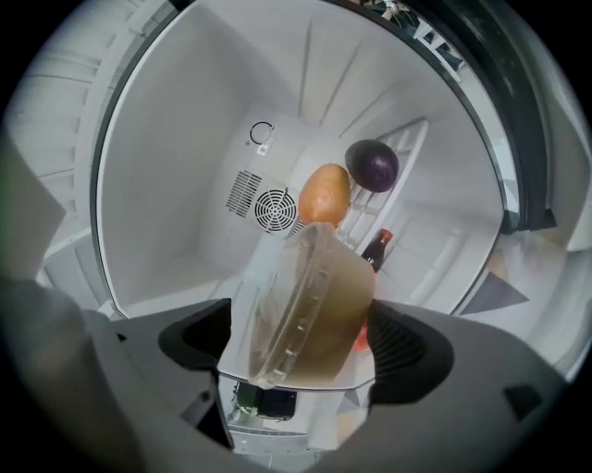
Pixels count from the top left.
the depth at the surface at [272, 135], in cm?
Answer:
The surface at [272, 135] has a depth from the camera of 22.5 cm.
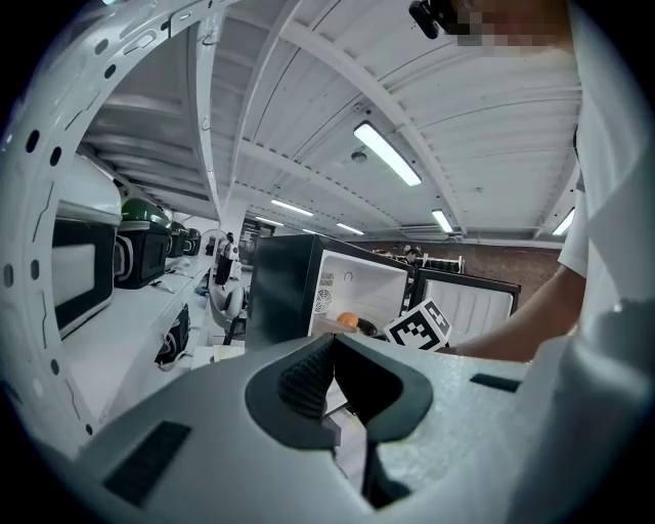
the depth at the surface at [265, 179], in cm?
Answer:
The surface at [265, 179] has a depth from the camera of 327.1 cm.
